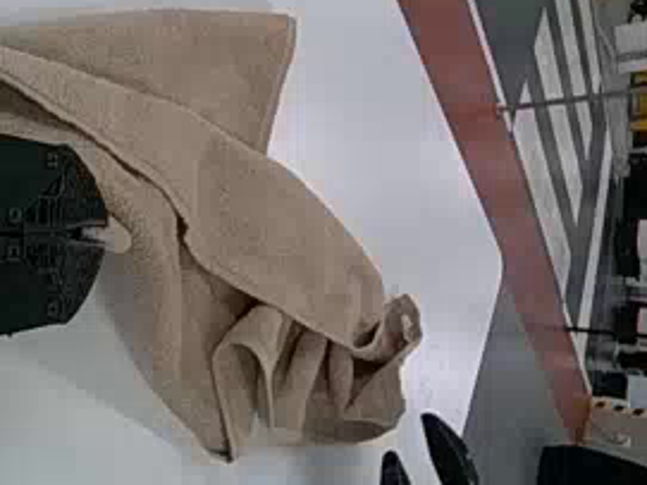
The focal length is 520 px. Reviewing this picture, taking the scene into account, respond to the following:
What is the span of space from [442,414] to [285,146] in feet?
1.56

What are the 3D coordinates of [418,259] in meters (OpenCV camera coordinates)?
(0.116, 0.020, 0.651)

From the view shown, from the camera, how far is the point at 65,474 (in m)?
0.28

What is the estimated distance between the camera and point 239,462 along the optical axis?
1.320 ft

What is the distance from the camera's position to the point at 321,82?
0.48 m

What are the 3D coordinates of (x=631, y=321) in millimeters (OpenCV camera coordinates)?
(4185, 1075, 7442)

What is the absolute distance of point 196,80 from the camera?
347 millimetres

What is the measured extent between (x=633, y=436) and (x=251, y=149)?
21.226ft

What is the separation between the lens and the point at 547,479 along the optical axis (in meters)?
4.37

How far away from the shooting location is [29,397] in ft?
0.87

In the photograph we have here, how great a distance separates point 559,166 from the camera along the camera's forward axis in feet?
16.35

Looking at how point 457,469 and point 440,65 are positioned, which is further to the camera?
point 440,65

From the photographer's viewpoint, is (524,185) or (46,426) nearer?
(46,426)

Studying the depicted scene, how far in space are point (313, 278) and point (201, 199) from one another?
0.13m

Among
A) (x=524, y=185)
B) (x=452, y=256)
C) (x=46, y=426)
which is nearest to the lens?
(x=46, y=426)

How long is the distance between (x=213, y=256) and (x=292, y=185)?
0.300 ft

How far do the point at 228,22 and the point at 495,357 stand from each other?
3.60m

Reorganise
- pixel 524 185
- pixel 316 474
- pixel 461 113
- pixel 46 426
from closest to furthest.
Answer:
pixel 46 426, pixel 316 474, pixel 461 113, pixel 524 185

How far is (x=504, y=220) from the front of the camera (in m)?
3.73

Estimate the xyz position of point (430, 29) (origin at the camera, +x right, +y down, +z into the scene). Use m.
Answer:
(0.539, -1.080, 2.658)

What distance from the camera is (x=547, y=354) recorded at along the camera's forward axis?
4.81 metres

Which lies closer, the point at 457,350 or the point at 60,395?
the point at 60,395

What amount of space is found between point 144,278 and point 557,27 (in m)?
5.40
